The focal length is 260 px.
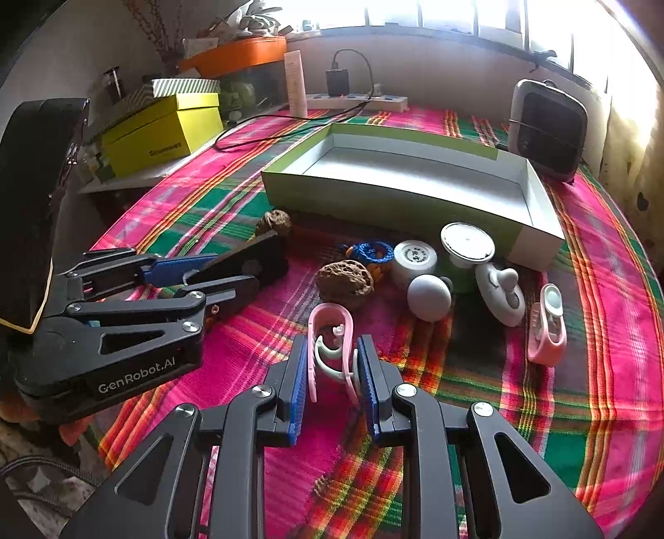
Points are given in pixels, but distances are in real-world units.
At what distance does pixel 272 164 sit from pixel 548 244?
22.7 cm

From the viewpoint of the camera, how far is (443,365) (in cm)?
11.8

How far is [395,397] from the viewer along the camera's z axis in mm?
76

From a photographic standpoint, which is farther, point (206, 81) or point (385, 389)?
point (206, 81)

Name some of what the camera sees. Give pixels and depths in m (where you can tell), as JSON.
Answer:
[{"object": "blue cord", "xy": [374, 251]}, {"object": "yellow box", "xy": [166, 133], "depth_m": 0.354}, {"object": "heater", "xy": [548, 129]}, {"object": "grey ball", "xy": [430, 297], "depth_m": 0.124}, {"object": "open green-and-white box", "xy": [374, 199], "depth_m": 0.171}, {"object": "pink clip", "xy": [332, 332], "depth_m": 0.123}]

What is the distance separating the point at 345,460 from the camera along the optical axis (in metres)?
0.093

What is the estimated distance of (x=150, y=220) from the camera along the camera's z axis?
249 millimetres

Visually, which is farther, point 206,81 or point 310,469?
point 206,81

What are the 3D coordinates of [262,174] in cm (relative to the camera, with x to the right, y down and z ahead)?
(-5.7, -8.6, 19.7)

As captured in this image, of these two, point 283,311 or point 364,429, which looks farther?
point 283,311

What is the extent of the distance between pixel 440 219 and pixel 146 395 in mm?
223

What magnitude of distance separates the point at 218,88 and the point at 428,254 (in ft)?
1.985

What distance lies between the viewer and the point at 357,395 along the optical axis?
0.341ft

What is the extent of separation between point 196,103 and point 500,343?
22.79 inches

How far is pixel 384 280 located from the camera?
0.516 feet

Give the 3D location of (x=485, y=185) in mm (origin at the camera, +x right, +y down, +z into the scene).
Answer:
(164, -97, 220)

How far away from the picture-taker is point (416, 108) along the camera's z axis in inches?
18.04

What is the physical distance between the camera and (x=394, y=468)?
3.47 inches
